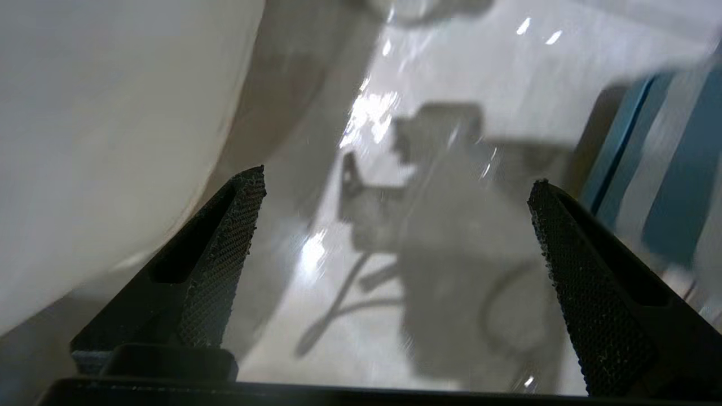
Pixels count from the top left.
In this image, the depth of the point at (694, 336) is roughly 0.067 m.
The distance of the point at (326, 173) from the point at (624, 198) is about 0.192 m.
Taking depth into account, the point at (452, 201) and the point at (294, 336) are 0.178 m apart.
The camera sees the point at (308, 138) at a depth of 0.279 m.
The z-distance from the camera to the point at (312, 335) is 0.314 m.
